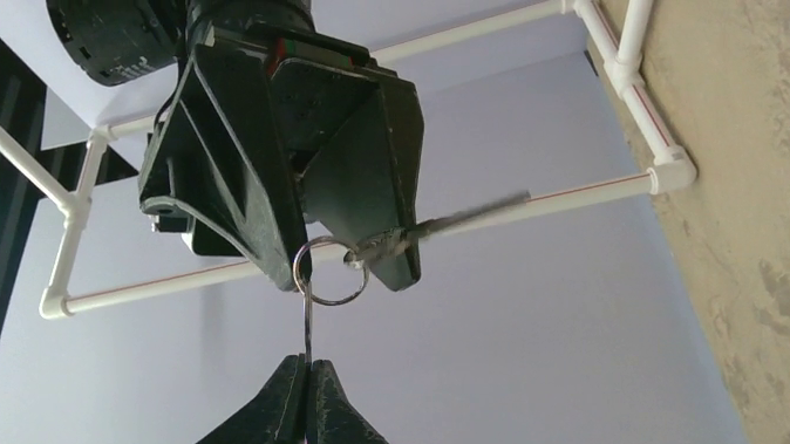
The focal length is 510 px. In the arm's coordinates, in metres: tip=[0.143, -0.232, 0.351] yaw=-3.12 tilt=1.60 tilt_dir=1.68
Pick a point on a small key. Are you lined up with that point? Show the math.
Small key: at (382, 246)
Going straight down, the gripper lands: right of the image
Error right in the image ≈ 0.003 m
Error up in the image ≈ -0.043 m
Image right, in the arm's axes = (cos(yaw), sin(yaw)) = (cos(-3.12), sin(-3.12)) = (-1.000, -0.022)
Image up, in the arm's axes = (-sin(yaw), cos(yaw)) = (0.022, -1.000)
Move = error right × image right + error up × image up = 0.003 × (-1.000, -0.022) + (-0.043) × (0.022, -1.000) = (-0.004, 0.043) m
Target = tip + move = (0.143, -0.232) + (-0.004, 0.043) = (0.139, -0.189) m
Length of the move = √((-0.004)² + 0.043²) = 0.043 m
Lined up (within 0.02 m)? 0.043 ≥ 0.02, so no
